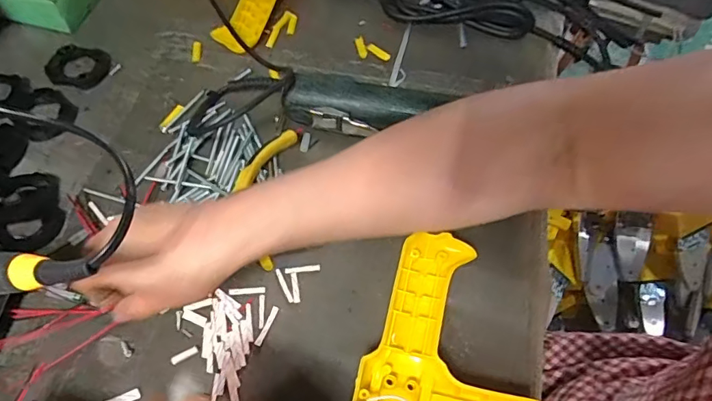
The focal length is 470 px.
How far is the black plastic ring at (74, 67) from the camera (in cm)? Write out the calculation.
Endpoints: (46, 62), (111, 73)
Real size ≈ 6.7 cm
Size in pixels = √((111 − 46)² + (73 − 62)²) = 66 px
Distance from the camera = focal length × real size ÷ size in pixels = 470 × 6.7 ÷ 66 = 47.7 cm
